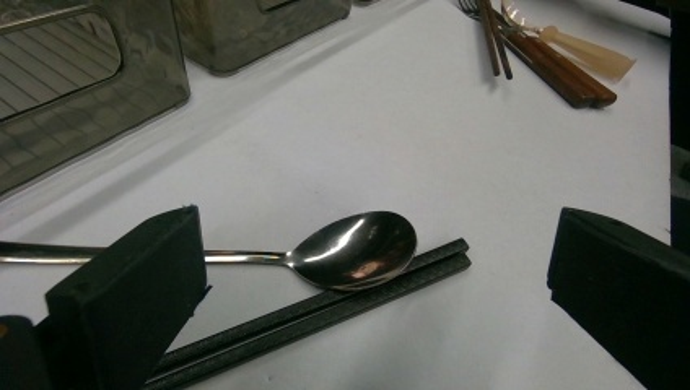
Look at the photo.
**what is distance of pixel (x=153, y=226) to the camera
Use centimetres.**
7.4 centimetres or so.

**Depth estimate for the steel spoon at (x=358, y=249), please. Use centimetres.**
Approximately 14.5 centimetres.

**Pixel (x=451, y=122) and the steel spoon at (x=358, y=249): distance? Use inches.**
It comes to 5.1 inches.

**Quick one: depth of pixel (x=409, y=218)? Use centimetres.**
Approximately 17.6 centimetres.

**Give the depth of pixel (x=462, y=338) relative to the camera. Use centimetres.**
Approximately 14.0 centimetres.

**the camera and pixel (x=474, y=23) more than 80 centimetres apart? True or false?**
False

